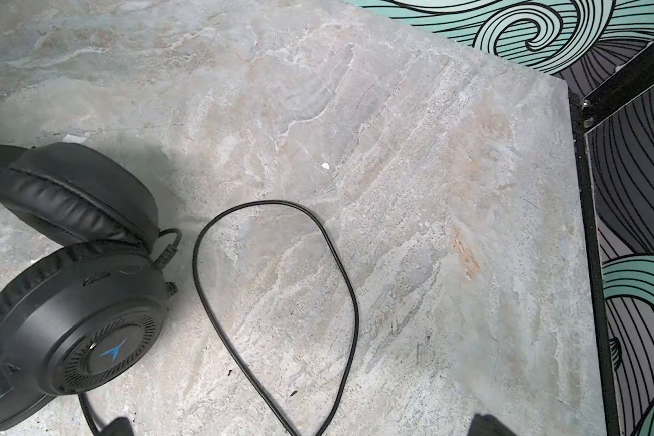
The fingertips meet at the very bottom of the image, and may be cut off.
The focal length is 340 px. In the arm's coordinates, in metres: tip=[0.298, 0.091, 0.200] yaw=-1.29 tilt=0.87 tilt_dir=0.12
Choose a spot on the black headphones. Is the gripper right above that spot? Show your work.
Black headphones: at (75, 318)
Going straight down, the gripper lands at: (252, 405)
Error right in the picture ~ -0.102 m
Error up in the picture ~ 0.044 m
Picture right, in the arm's axes = (cos(yaw), sin(yaw)) = (cos(-1.29), sin(-1.29)) = (0.277, -0.961)
Picture up, in the arm's axes = (-sin(yaw), cos(yaw)) = (0.961, 0.277)
Move = error right * picture right + error up * picture up = -0.102 * (0.277, -0.961) + 0.044 * (0.961, 0.277) = (0.014, 0.110) m
Goal = tip + move = (0.298, 0.091) + (0.014, 0.110) = (0.312, 0.201) m
Length of the move = sqrt(0.014**2 + 0.110**2) = 0.111 m
Lined up (within 0.02 m)? 0.111 >= 0.02, so no
